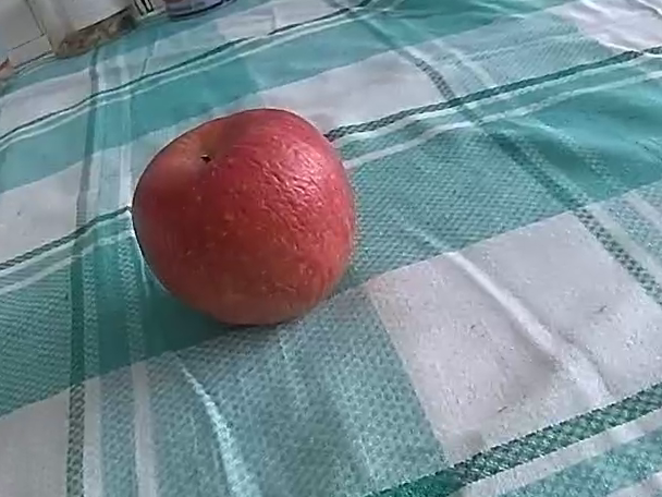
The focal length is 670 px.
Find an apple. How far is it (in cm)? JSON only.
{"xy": [244, 215], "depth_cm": 17.2}
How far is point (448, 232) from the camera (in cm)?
21.8
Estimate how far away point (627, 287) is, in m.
0.18
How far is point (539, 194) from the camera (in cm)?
22.1
